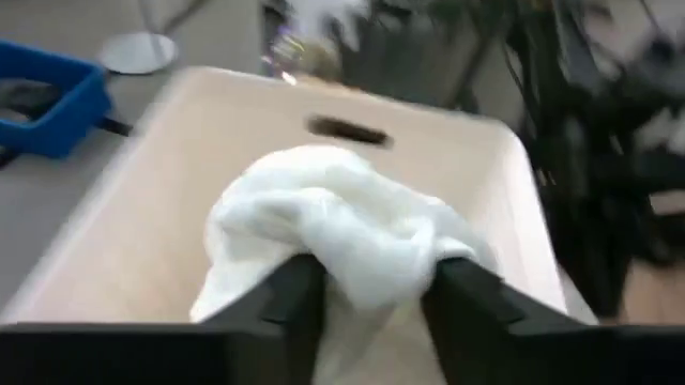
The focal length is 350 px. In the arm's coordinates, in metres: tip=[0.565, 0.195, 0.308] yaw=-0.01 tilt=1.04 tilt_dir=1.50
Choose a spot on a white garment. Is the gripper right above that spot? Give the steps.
White garment: pixel (343, 218)
Spot straight below the gripper: (377, 256)
Offset right in the image ≈ -0.013 m
Offset up in the image ≈ -0.002 m
Image right, in the arm's axes = (cos(yaw), sin(yaw)) = (cos(-0.01), sin(-0.01)) = (1.000, -0.010)
Image up, in the arm's axes = (-sin(yaw), cos(yaw)) = (0.010, 1.000)
Move = offset right · image right + offset up · image up = -0.013 · (1.000, -0.010) + (-0.002) · (0.010, 1.000) = (-0.013, -0.002) m
Goal = tip + move = (0.565, 0.195) + (-0.013, -0.002) = (0.552, 0.193) m
Distance to move = √((-0.013)² + (-0.002)²) = 0.013 m
Lined up (within 0.02 m)? 0.013 < 0.02, so yes
